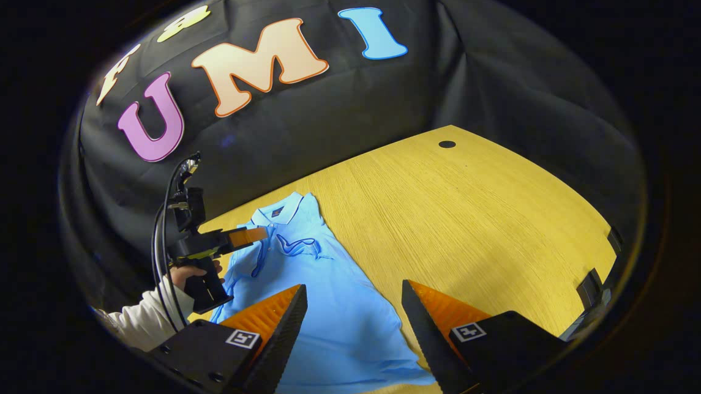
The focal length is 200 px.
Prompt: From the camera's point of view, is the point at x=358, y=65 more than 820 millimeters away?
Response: no

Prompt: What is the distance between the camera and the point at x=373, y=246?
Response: 329 millimeters

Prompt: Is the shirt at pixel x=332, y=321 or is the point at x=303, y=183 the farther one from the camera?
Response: the point at x=303, y=183

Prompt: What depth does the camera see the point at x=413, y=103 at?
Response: 603 millimeters

